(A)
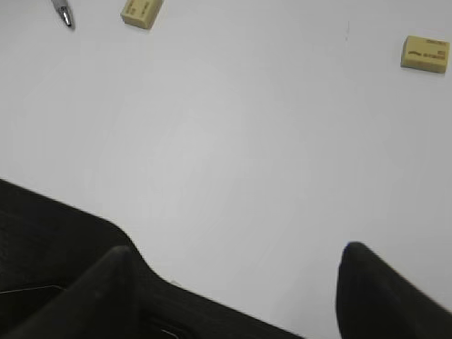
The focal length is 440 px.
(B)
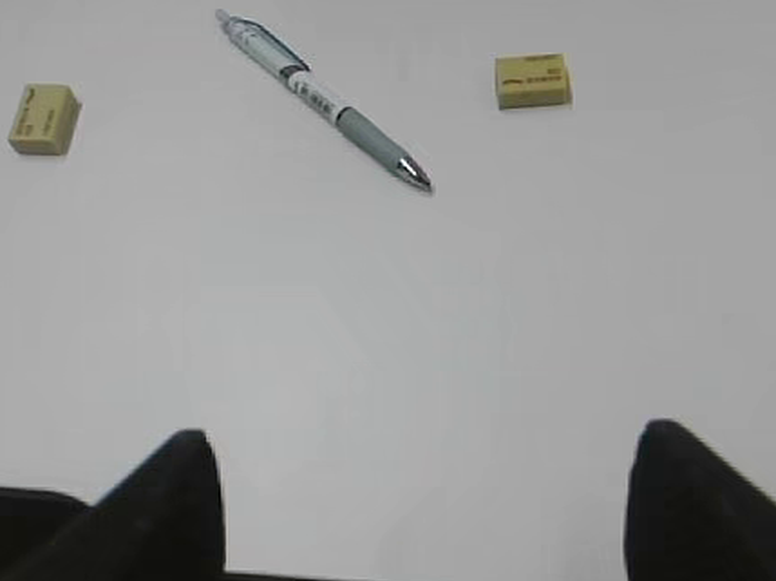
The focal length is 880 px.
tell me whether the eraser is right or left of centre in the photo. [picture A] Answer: right
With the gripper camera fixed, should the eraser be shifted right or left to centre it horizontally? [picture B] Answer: right
